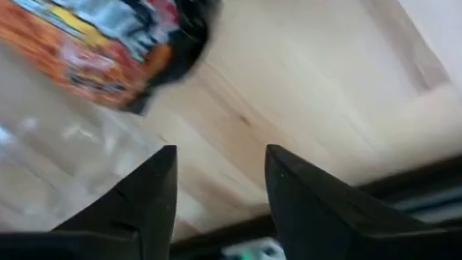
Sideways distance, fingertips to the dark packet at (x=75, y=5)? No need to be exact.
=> Left by 2 in.
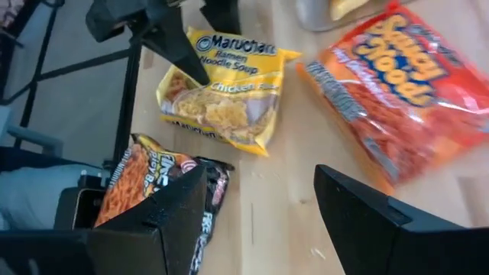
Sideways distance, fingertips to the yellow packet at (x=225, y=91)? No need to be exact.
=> Left by 1 in.
